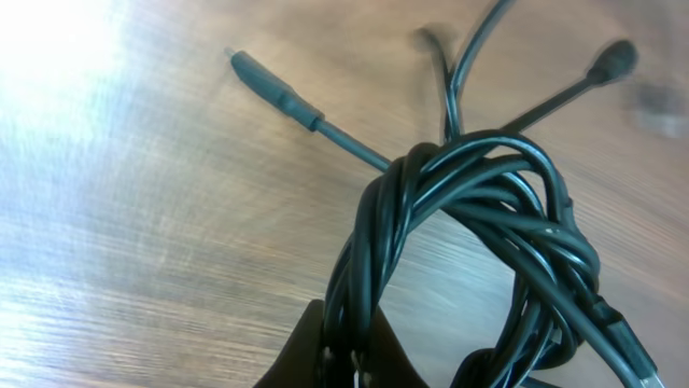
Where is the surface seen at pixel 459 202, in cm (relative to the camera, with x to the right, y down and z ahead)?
(3.4, 0.2, 10.4)

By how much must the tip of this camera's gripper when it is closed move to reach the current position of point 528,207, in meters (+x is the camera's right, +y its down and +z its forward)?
(0.056, -0.030, 0.010)

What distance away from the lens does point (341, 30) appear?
171 millimetres

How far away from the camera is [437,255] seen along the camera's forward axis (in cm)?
19.9

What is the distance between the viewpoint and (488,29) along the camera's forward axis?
19.7 centimetres

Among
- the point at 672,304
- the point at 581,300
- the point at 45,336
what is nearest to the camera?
the point at 581,300

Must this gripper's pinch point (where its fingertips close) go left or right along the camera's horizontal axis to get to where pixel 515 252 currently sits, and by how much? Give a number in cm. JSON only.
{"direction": "right", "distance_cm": 5.2}

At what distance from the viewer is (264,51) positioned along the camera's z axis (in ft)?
0.529

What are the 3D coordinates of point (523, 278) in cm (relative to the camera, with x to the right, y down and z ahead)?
(5.4, 2.5, 10.5)

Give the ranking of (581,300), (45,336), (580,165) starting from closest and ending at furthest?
1. (581,300)
2. (45,336)
3. (580,165)

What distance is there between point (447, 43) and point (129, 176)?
171 millimetres

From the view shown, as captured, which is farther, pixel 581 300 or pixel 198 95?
pixel 198 95

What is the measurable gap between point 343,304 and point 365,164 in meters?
0.108

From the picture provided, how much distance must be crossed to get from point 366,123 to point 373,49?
0.038 m

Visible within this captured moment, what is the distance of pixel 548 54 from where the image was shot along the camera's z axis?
0.211m

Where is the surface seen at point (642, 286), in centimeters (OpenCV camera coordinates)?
(22.0, 6.7, 25.5)

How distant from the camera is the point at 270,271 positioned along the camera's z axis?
0.560ft

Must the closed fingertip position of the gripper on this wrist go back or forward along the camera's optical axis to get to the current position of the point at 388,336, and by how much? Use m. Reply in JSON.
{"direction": "back", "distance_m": 0.025}

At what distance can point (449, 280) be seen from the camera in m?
0.203

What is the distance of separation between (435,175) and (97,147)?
138mm

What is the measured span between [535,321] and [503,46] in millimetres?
159

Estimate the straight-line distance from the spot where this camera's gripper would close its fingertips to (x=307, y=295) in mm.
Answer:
86

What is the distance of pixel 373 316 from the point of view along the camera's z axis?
8.0 centimetres

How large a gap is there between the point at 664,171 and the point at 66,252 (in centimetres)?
36.8

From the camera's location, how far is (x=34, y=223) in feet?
0.459

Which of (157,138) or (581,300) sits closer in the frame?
(581,300)

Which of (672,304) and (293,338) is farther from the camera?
(672,304)
